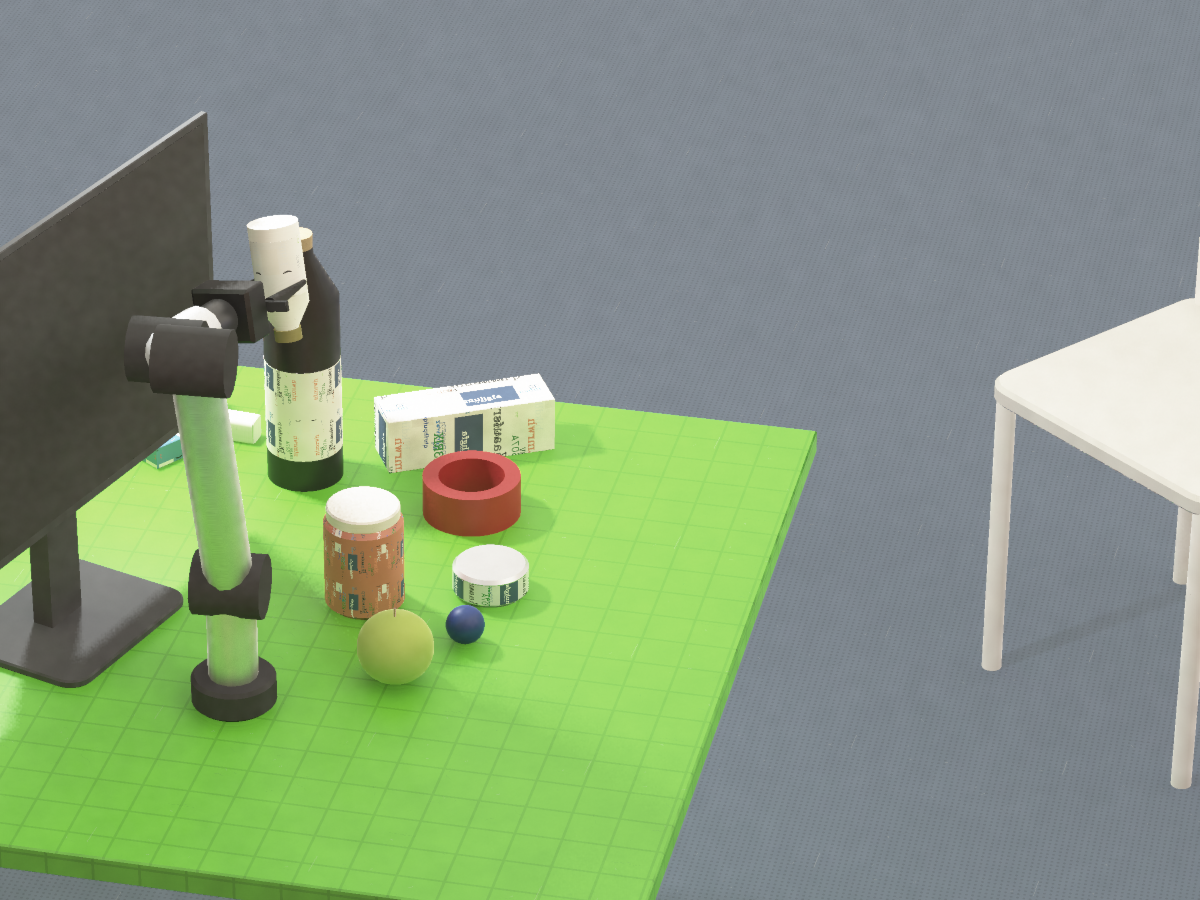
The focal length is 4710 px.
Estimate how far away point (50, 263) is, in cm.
492.4
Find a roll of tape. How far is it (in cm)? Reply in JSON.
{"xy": [471, 493], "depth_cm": 531.5}
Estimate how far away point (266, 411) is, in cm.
539.4
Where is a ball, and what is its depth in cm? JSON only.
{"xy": [465, 624], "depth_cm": 510.2}
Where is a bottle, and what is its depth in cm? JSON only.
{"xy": [280, 269], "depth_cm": 506.4}
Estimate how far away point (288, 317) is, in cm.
508.7
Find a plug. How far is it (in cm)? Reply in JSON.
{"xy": [245, 426], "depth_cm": 549.2}
